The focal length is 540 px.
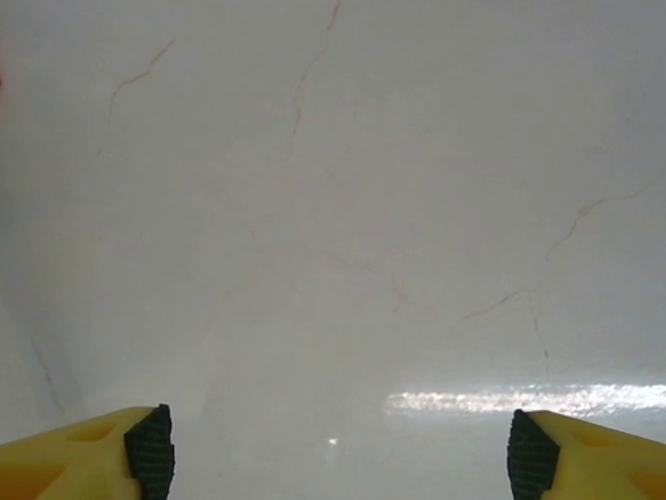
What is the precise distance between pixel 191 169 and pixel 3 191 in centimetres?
23.3

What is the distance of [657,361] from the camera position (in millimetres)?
250

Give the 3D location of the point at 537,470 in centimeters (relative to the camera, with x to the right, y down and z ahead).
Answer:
(3.2, 3.5, 8.4)

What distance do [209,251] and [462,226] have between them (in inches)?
7.07

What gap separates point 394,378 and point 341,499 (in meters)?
0.108

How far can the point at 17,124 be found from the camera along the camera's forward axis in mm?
448

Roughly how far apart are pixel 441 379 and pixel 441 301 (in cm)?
4.7

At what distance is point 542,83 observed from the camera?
0.246 metres

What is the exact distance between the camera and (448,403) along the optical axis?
30.9 centimetres

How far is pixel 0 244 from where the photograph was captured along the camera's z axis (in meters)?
0.503

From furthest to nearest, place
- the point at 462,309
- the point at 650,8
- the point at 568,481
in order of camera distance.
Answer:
1. the point at 462,309
2. the point at 650,8
3. the point at 568,481

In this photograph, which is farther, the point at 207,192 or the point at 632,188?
the point at 207,192

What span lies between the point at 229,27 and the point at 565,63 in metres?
0.194

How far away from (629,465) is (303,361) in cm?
29.4

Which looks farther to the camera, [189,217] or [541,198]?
[189,217]

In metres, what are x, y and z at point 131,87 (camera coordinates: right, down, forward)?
(-0.142, -0.114, 0.373)

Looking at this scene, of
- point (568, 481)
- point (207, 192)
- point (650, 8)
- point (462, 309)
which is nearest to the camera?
point (568, 481)

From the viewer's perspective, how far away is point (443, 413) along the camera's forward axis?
0.312m

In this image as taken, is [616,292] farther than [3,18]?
No

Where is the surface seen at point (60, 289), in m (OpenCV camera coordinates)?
(-0.241, 0.035, 0.471)

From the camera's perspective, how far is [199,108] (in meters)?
0.348

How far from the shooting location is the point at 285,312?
352mm

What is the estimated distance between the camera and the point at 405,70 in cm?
27.6
